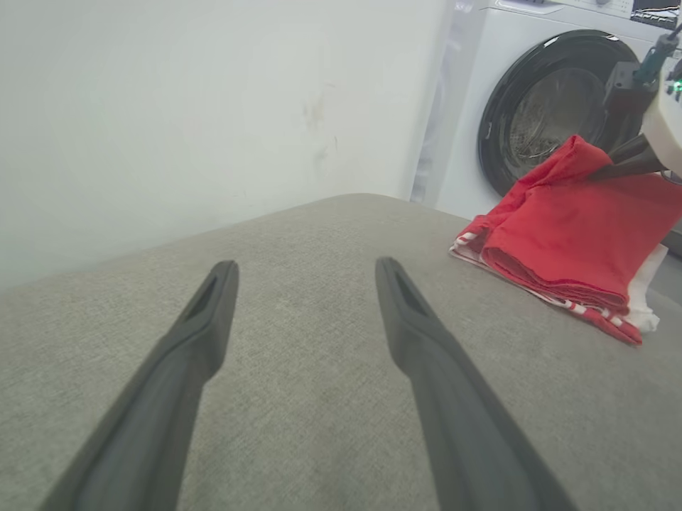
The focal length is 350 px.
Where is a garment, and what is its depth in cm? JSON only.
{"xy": [568, 227], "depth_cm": 33.7}
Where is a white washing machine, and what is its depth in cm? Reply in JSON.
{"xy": [545, 106], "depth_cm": 94.8}
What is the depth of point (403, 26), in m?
0.82
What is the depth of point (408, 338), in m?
0.08
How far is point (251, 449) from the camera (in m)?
0.16
